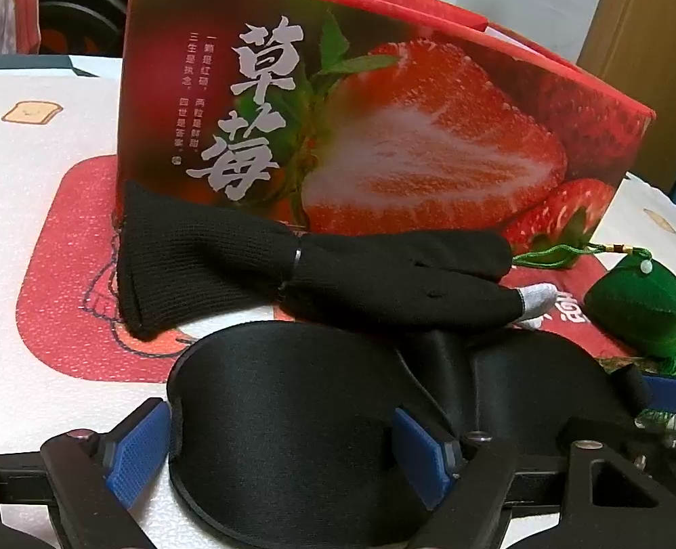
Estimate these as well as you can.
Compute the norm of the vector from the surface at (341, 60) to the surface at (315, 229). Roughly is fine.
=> 9 cm
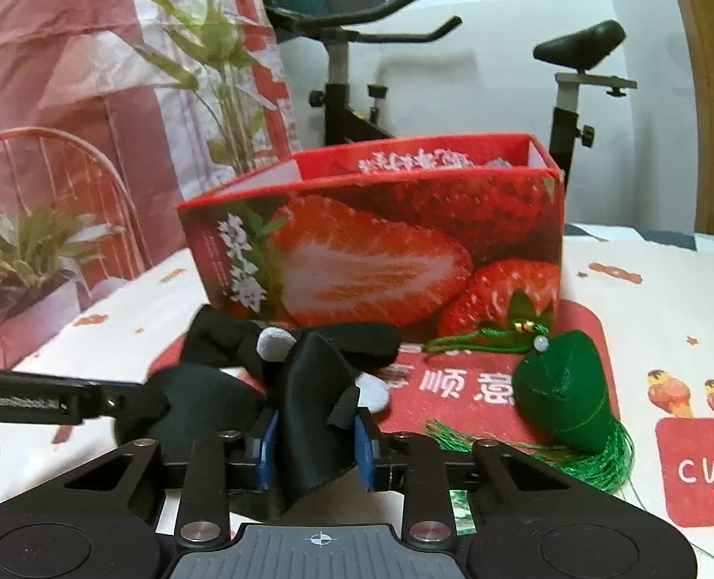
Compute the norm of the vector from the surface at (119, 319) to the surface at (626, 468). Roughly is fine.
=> 54 cm
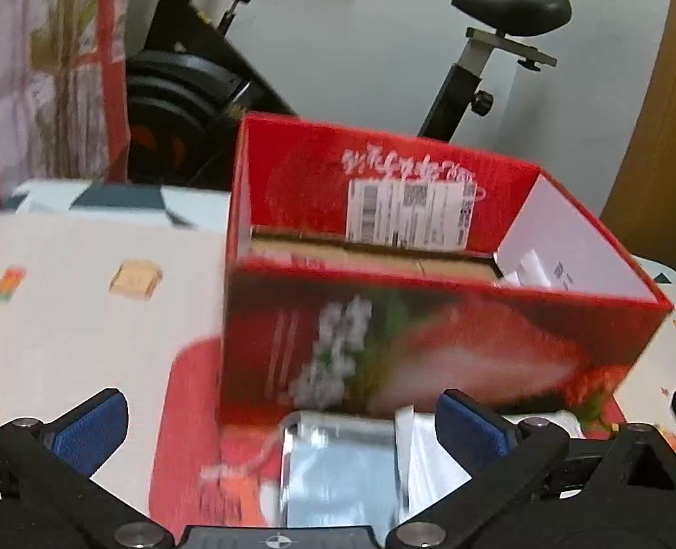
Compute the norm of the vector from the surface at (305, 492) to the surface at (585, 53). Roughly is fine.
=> 102 cm
